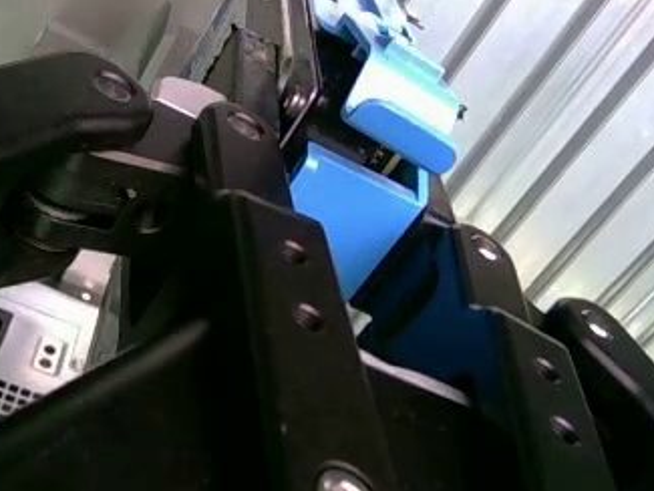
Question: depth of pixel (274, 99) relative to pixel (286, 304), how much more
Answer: 5.6 cm.

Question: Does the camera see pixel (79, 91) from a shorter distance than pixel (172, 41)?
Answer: Yes.

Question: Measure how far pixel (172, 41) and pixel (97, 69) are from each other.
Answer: 25.2 cm.

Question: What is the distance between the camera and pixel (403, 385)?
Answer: 9.3 cm.

